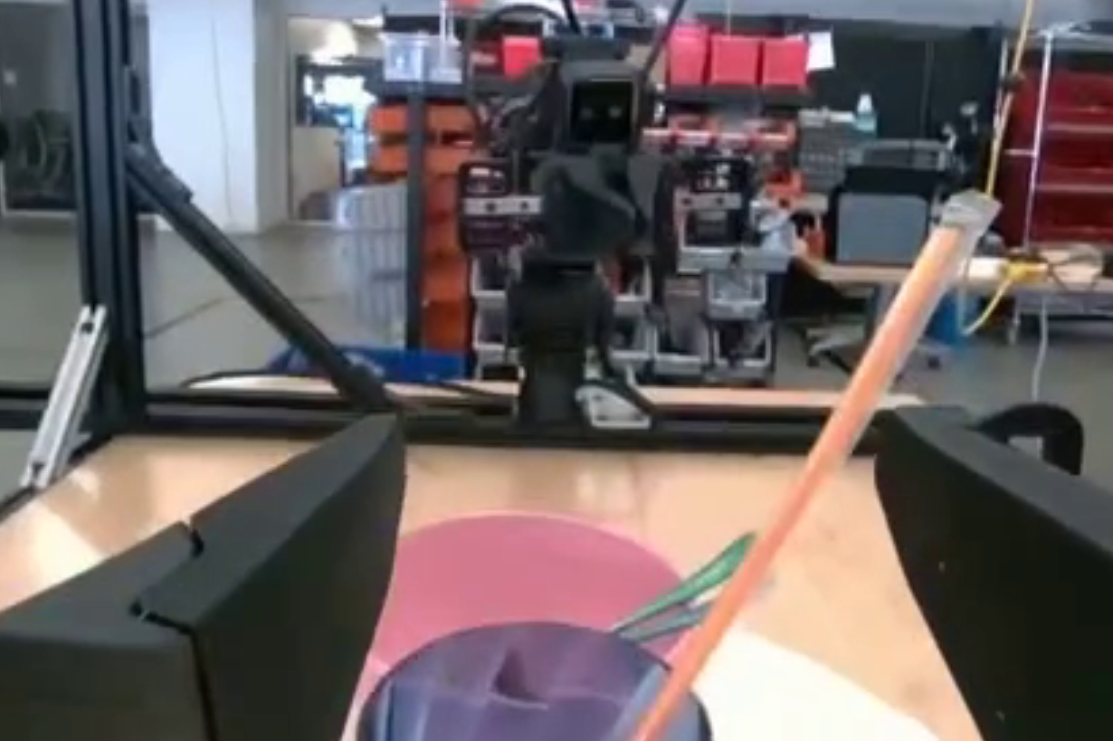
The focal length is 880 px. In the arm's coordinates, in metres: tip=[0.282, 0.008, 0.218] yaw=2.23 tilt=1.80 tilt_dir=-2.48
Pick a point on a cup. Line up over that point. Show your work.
Cup: pixel (525, 712)
Where the gripper would land: below the picture
Offset right in the picture ≈ -0.015 m
Offset up in the picture ≈ 0.128 m
Picture right, in the arm's axes = (cos(yaw), sin(yaw)) = (cos(2.23), sin(2.23)) = (-0.612, 0.790)
Picture up, in the arm's axes = (-sin(yaw), cos(yaw)) = (-0.790, -0.612)
Move = offset right × picture right + offset up × picture up = -0.015 × (-0.612, 0.790) + 0.128 × (-0.790, -0.612) = (-0.092, -0.090) m
Target = tip + move = (0.282, 0.008) + (-0.092, -0.090) = (0.190, -0.082) m
Length of the move = √((-0.092)² + (-0.090)²) = 0.129 m
Lined up to begin with (within 0.02 m)? 0.129 ≥ 0.02, so no
